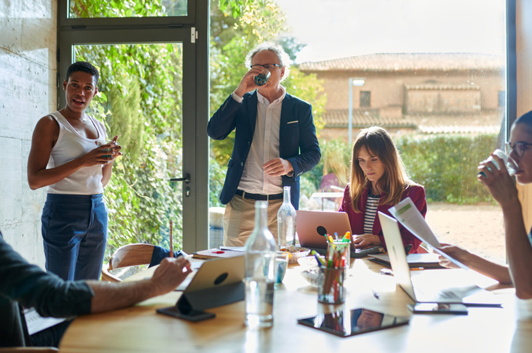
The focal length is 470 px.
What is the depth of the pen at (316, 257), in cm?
133.3
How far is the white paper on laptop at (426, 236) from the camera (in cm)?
145.6
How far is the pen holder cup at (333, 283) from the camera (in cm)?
128.7
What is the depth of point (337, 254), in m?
1.373
